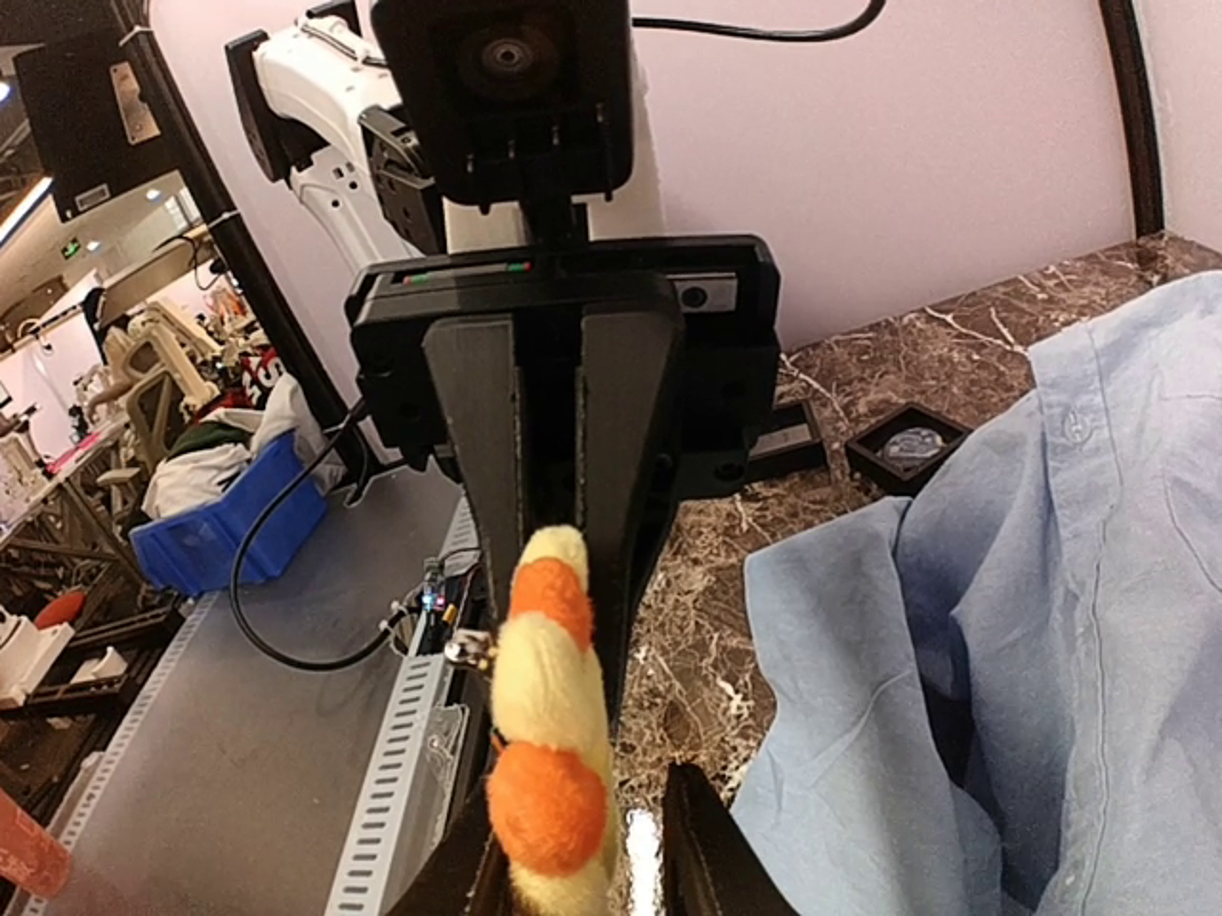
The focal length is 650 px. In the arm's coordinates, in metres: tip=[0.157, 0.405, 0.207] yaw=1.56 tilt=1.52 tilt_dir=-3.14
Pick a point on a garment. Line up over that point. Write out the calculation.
Garment: at (1045, 582)
Going straight down, the gripper lands at: (596, 790)
Error right in the image ≈ 0.143 m
Error up in the image ≈ 0.099 m
Image right, in the arm's axes = (cos(yaw), sin(yaw)) = (cos(1.56), sin(1.56)) = (0.011, 1.000)
Image up, in the arm's axes = (-sin(yaw), cos(yaw)) = (-1.000, 0.011)
Move = error right × image right + error up × image up = 0.143 × (0.011, 1.000) + 0.099 × (-1.000, 0.011) = (-0.097, 0.144) m
New position = tip + move = (0.157, 0.405) + (-0.097, 0.144) = (0.060, 0.549) m
Length of the move = √((-0.097)² + 0.144²) = 0.174 m
Lined up before the move (within 0.02 m)? 0.174 ≥ 0.02, so no
